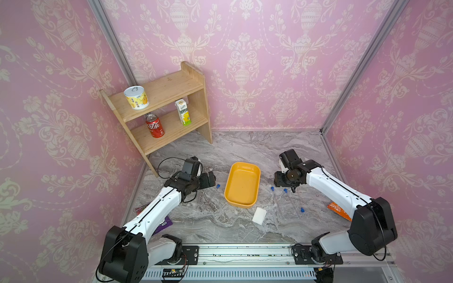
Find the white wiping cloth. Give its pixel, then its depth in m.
(260, 214), 0.863 m
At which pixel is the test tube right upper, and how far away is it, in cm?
(285, 190), 94.7 cm
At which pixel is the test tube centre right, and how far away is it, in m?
(272, 188), 0.948 m
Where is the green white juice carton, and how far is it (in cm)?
(181, 105), 86.5 cm
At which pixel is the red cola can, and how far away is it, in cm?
(153, 121), 82.1 cm
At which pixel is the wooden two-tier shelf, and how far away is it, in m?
(153, 113), 1.156 m
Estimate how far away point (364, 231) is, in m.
0.423
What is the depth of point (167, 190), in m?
0.562
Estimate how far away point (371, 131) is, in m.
0.857
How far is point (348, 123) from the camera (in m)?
1.024
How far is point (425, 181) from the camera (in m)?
0.625
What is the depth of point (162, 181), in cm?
98.6
